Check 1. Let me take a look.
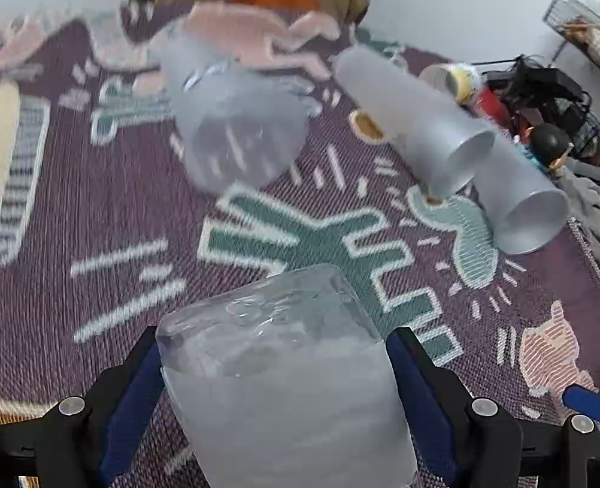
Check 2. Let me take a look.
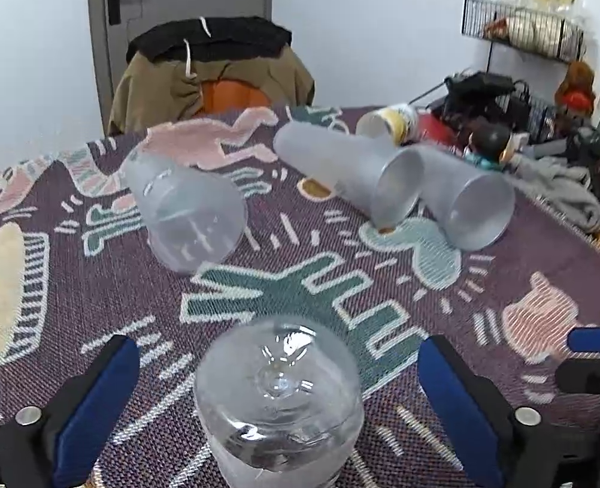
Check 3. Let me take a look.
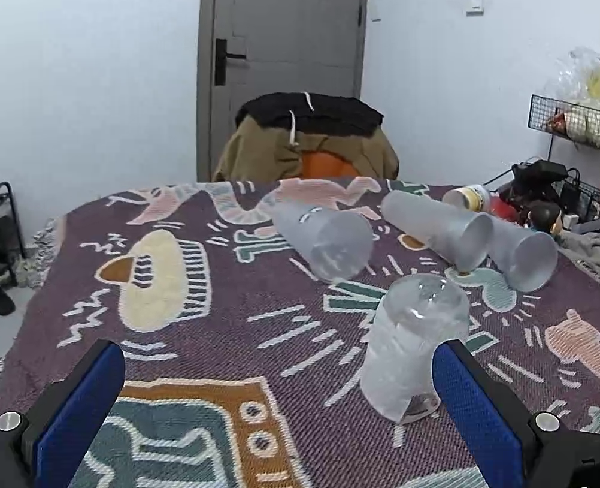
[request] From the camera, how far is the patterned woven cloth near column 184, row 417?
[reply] I'd estimate 246 millimeters.
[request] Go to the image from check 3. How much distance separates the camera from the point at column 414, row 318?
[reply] It's 225 millimeters away.
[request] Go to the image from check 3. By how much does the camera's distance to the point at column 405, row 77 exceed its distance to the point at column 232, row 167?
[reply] Something like 365 millimeters.
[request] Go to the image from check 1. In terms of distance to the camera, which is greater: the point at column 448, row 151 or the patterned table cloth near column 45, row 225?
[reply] The point at column 448, row 151 sits farther back.
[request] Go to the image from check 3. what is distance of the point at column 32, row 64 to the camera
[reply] Depth: 1280 millimeters.
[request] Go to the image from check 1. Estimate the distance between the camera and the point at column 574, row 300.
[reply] About 329 millimeters from the camera.
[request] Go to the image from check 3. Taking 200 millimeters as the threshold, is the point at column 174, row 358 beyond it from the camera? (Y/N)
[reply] Y.
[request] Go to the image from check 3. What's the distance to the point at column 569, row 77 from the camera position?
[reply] Estimated at 735 millimeters.
